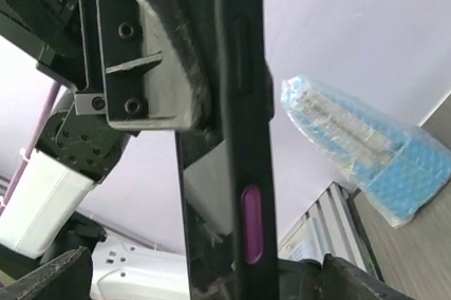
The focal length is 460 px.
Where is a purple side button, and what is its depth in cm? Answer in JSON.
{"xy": [252, 225], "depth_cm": 11.5}
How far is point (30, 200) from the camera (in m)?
0.410
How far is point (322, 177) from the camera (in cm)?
78.9
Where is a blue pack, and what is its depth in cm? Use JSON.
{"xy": [364, 141], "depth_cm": 53.6}
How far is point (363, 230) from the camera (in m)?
0.655
